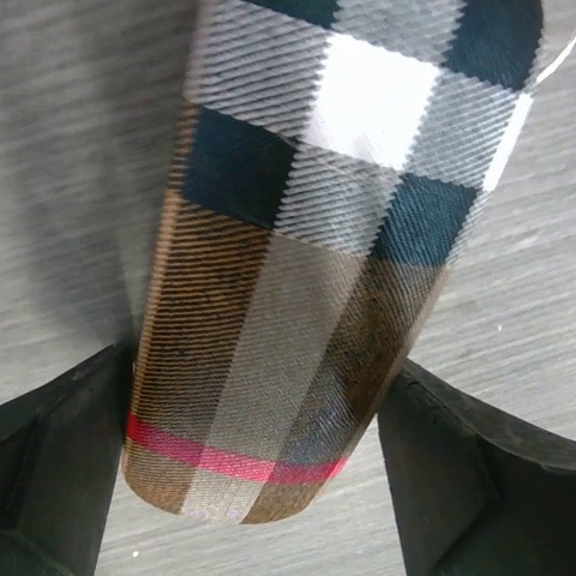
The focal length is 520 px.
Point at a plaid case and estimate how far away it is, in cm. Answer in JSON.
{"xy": [359, 96], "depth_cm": 8.3}
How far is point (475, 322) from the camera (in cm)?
16.4
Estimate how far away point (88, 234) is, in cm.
12.5
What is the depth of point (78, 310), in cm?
13.8
